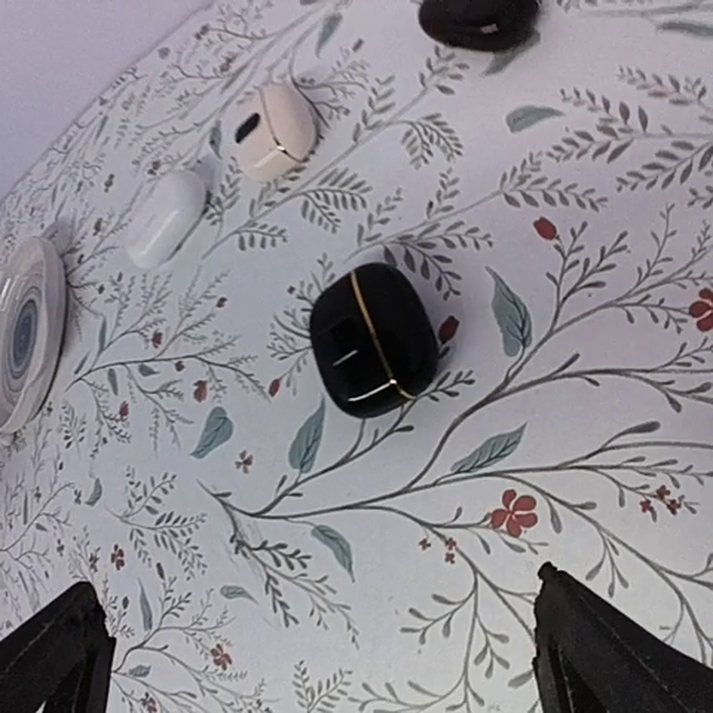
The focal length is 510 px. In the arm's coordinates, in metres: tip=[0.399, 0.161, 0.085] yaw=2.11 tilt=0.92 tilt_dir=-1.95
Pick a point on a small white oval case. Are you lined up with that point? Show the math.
Small white oval case: pixel (161, 226)
Spot straight below the gripper: (472, 552)
Error right in the picture ≈ -0.159 m
Error up in the picture ≈ 0.167 m
Picture right, in the arm's axes = (cos(yaw), sin(yaw)) = (cos(2.11), sin(2.11)) = (-0.513, 0.858)
Picture up, in the arm's axes = (-sin(yaw), cos(yaw)) = (-0.858, -0.513)
Move = error right * picture right + error up * picture up = -0.159 * (-0.513, 0.858) + 0.167 * (-0.858, -0.513) = (-0.062, -0.222) m
New position = tip + move = (0.399, 0.161) + (-0.062, -0.222) = (0.337, -0.061) m
Length of the move = sqrt((-0.062)^2 + (-0.222)^2) = 0.230 m
Lined up (within 0.02 m)? 0.230 >= 0.02, so no
